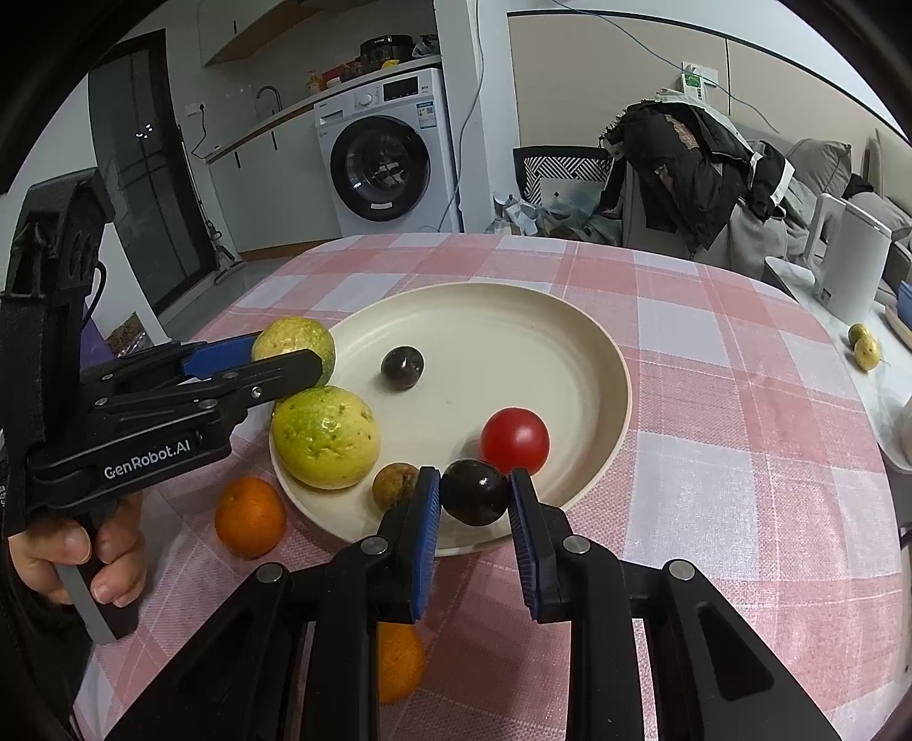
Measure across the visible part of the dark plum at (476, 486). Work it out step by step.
True size ≈ 2.2 cm
Endpoints: (459, 521), (488, 464)
Apparent size = √((488 − 459)² + (521 − 464)²) = 64 px
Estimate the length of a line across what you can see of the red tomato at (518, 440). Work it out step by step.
True size ≈ 2.9 cm
Endpoints: (479, 440), (549, 440)
Apparent size = 549 − 479 = 70 px
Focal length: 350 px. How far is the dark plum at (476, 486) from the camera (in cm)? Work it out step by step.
Distance = focal length × true size / apparent size = 350 × 2.2 / 64 = 12.0 cm
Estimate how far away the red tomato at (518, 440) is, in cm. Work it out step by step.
Distance = focal length × true size / apparent size = 350 × 2.9 / 70 = 14.5 cm
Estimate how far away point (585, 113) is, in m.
1.209
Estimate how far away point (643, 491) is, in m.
0.140
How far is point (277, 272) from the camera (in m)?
0.400
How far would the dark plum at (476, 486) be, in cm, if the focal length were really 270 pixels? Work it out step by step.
Distance = focal length × true size / apparent size = 270 × 2.2 / 64 = 9.3 cm
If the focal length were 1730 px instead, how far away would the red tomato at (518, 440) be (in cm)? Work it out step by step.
Distance = focal length × true size / apparent size = 1730 × 2.9 / 70 = 71.7 cm
